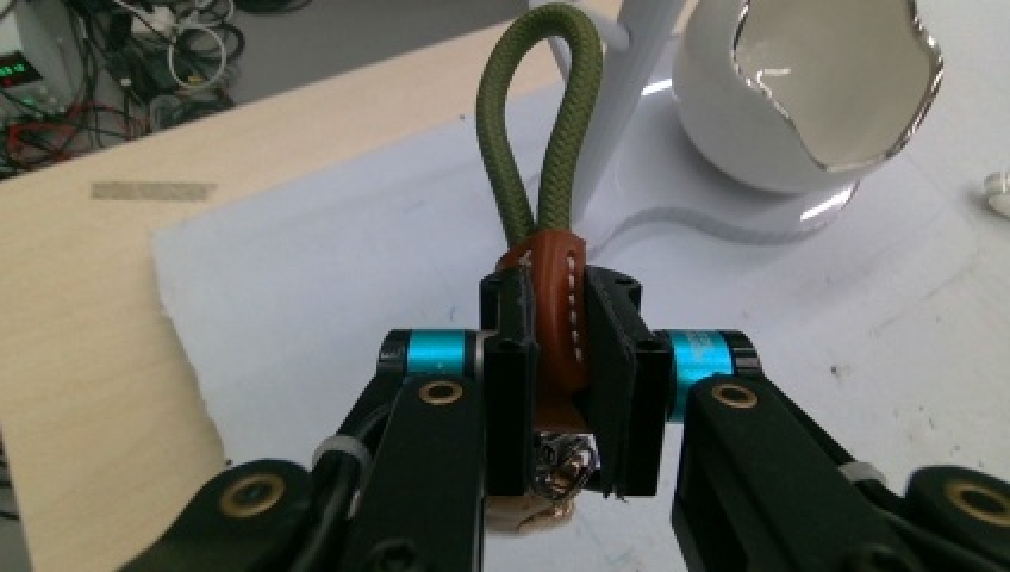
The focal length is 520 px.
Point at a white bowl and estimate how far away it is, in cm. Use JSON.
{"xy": [823, 91], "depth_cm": 31.7}
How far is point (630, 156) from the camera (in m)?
0.317
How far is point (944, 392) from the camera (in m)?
0.295
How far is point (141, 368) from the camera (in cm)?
26.7
